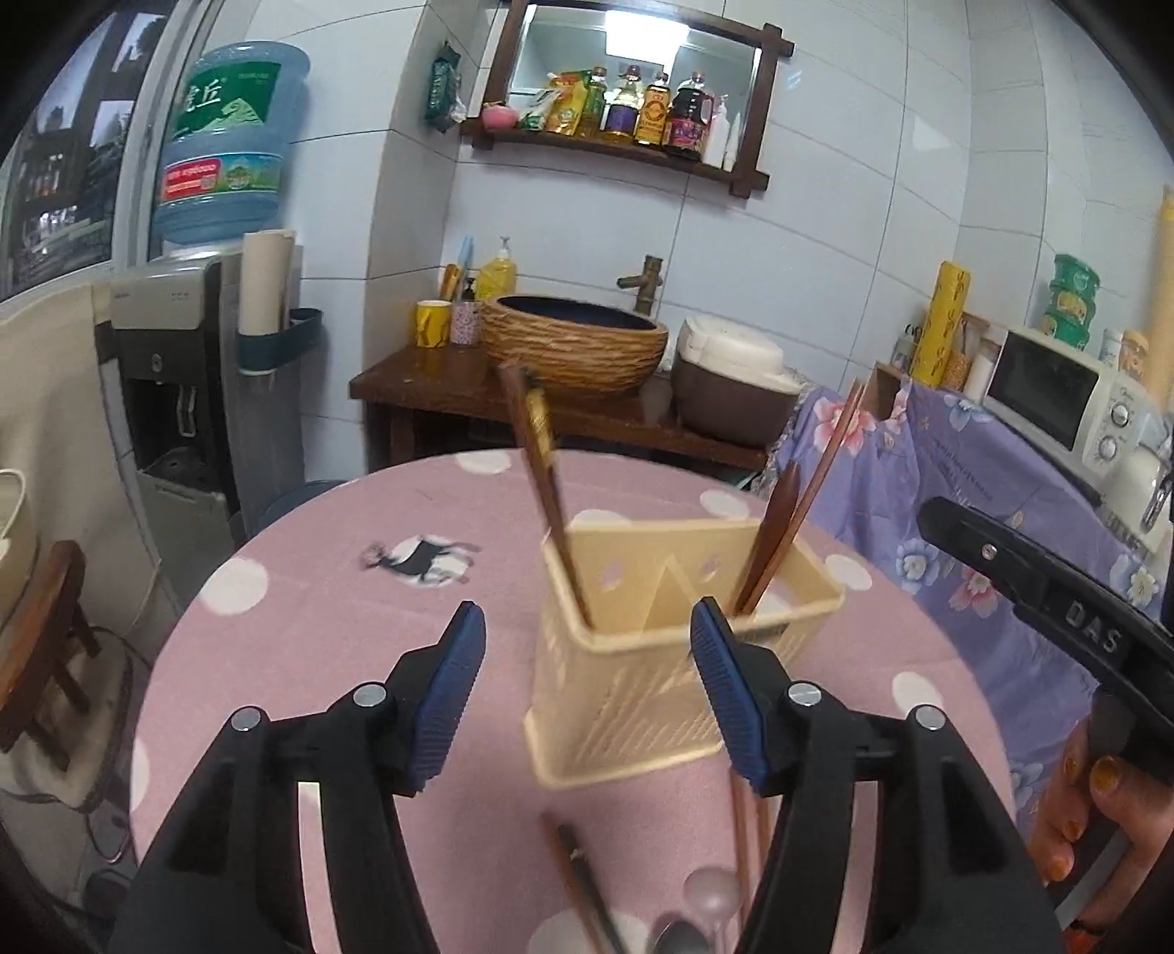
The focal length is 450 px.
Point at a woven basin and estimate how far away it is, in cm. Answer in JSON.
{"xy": [573, 346], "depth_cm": 73.3}
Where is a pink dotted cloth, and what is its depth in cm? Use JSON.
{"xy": [331, 624], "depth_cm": 29.9}
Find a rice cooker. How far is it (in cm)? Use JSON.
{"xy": [734, 382], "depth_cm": 69.6}
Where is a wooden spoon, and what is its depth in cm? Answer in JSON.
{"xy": [782, 514], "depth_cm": 23.4}
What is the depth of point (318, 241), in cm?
65.0
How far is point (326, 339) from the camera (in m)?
0.752
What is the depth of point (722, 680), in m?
0.086
